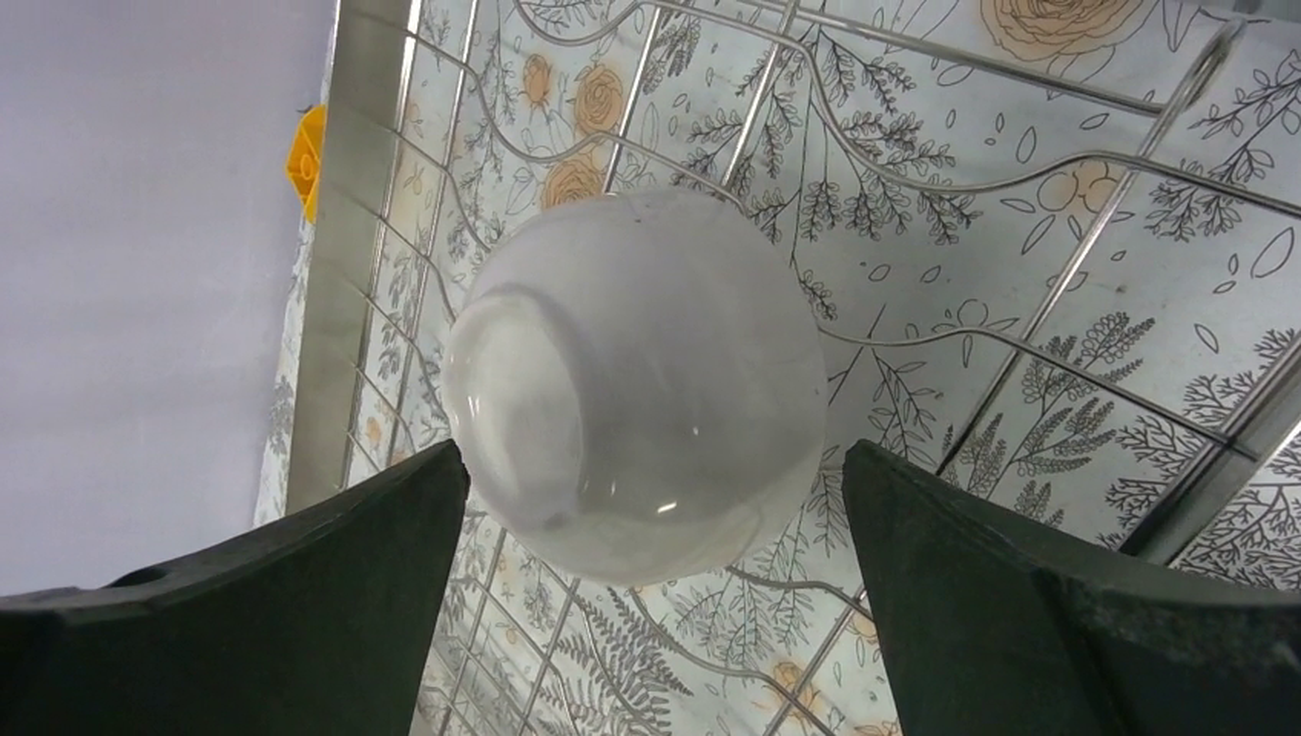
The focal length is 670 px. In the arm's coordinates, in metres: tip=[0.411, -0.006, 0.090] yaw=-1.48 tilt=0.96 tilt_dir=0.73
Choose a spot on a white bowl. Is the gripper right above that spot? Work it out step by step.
White bowl: pixel (637, 385)
Where the gripper would land: (653, 457)
Error right in the image ≈ 0.005 m (measured in the arm's xy plane; from this camera angle, the point appears left of the landing spot)
Error up in the image ≈ 0.019 m
Image right, in the arm's axes = (cos(yaw), sin(yaw)) = (cos(-1.48), sin(-1.48)) = (0.091, -0.996)
Image up, in the arm's axes = (-sin(yaw), cos(yaw)) = (0.996, 0.091)
Move = error right × image right + error up × image up = 0.005 × (0.091, -0.996) + 0.019 × (0.996, 0.091) = (0.019, -0.003) m
New position = tip + move = (0.411, -0.006) + (0.019, -0.003) = (0.430, -0.009) m
Length of the move = √(0.019² + (-0.003)²) = 0.019 m
Lined up (within 0.02 m)? 0.019 < 0.02, so yes
